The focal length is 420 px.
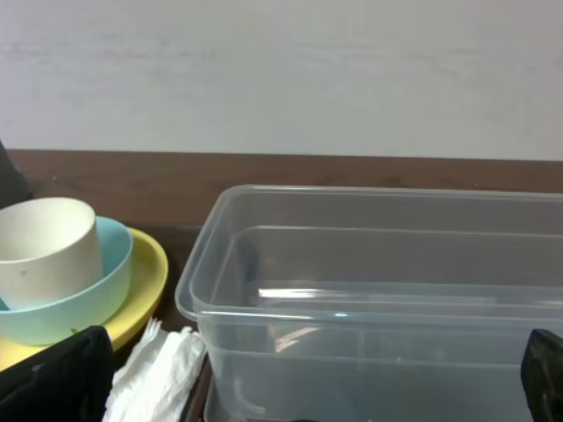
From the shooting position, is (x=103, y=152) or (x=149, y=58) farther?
(x=103, y=152)

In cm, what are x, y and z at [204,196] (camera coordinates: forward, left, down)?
(51.6, 9.4, -1.8)

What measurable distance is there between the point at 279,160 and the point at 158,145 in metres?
0.19

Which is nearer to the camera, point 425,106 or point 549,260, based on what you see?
point 549,260

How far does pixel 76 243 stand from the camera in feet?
0.97

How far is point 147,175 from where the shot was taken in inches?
22.53

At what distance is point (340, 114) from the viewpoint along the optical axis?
0.58 meters

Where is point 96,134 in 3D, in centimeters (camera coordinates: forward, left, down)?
(64.0, 27.5, -11.4)

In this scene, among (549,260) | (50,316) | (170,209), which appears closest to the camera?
(50,316)

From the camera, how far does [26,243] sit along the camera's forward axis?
1.110ft

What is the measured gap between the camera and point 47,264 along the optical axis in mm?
282

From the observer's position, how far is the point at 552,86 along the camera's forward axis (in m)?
0.52

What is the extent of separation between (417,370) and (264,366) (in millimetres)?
83

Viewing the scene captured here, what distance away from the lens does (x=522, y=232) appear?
30.5 centimetres

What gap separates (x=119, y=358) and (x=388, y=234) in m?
0.21

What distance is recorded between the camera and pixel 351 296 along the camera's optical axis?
352 millimetres

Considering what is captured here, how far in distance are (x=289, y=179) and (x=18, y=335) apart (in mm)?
339

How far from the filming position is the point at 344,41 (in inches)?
20.77

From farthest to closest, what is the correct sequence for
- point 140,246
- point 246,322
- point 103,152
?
1. point 103,152
2. point 140,246
3. point 246,322

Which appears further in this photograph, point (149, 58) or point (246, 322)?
point (149, 58)

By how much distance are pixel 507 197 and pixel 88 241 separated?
0.31 metres

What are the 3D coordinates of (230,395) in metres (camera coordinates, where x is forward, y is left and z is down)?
(0.246, 0.029, 0.109)

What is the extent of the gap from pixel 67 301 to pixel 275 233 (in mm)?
150
